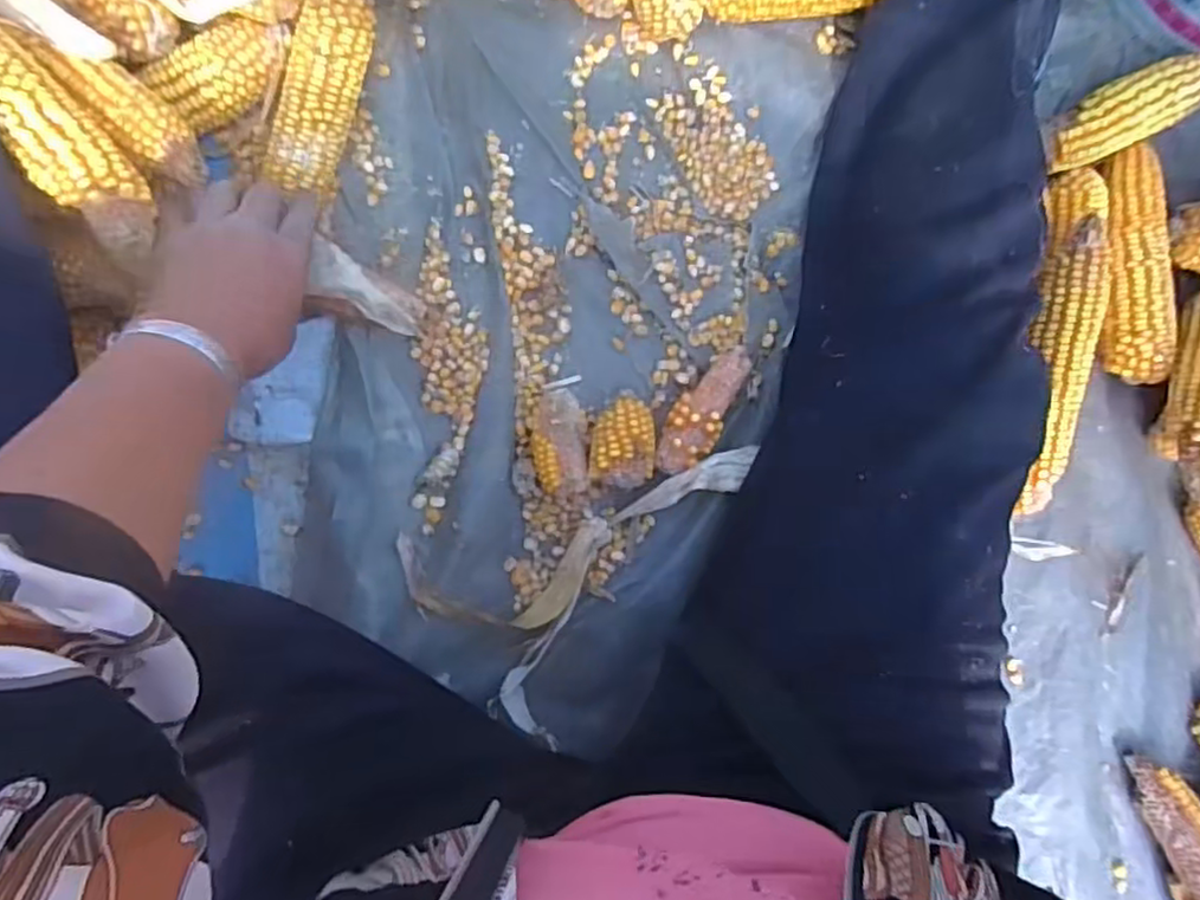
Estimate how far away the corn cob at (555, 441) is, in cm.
55.2
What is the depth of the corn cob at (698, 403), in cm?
56.3
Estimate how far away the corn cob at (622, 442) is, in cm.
55.4
